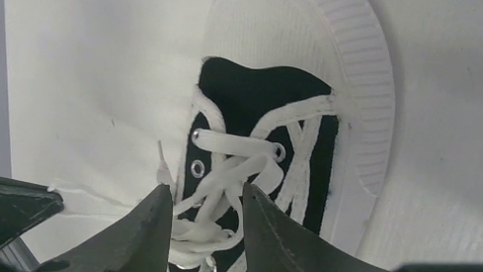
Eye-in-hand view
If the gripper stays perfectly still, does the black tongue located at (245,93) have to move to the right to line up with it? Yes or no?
no
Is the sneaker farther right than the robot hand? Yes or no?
yes
